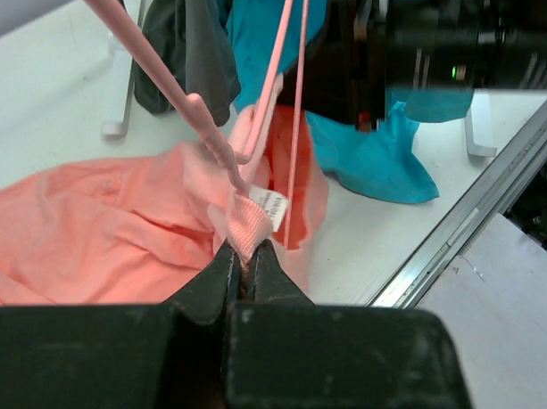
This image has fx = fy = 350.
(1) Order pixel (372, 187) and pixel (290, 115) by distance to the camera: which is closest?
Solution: Pixel (290, 115)
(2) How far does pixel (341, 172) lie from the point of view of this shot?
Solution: 48.2 cm
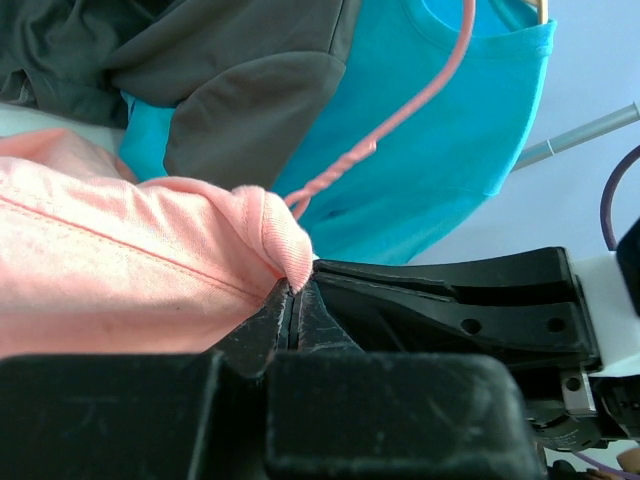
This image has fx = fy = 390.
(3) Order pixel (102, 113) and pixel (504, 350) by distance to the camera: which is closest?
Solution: Pixel (504, 350)
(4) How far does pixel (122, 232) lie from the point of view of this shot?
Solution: 16.3 cm
